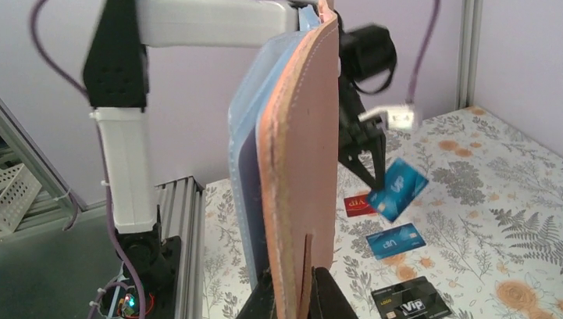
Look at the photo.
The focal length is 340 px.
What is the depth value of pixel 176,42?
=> 38.4cm.
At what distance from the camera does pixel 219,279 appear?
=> 57.6cm.
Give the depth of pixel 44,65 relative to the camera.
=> 66.6cm.
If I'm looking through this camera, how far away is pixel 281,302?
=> 6.9cm.
